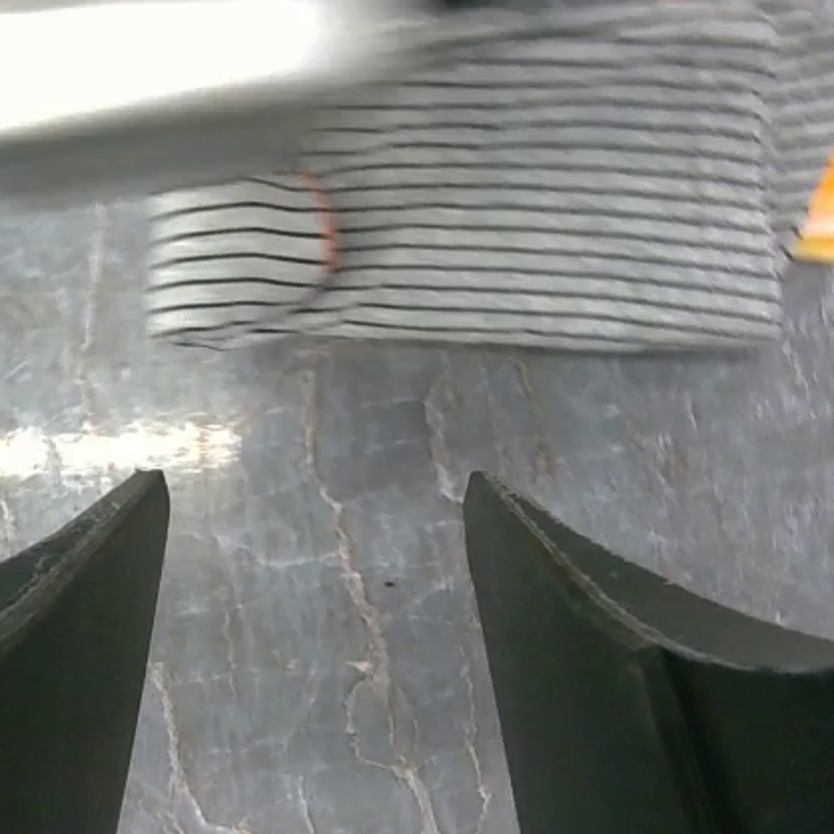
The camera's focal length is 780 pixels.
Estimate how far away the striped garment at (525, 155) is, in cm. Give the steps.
Real size ~ 10.0 cm
Edges: (521, 17), (531, 346)
Size in pixels = sqrt((531 - 521)**2 + (346 - 17)**2) = 329 px
Depth = focal length * real size / size in pixels = 780 * 10.0 / 329 = 23.7 cm
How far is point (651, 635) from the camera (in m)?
0.077
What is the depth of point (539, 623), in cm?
10.3
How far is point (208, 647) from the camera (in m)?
0.254
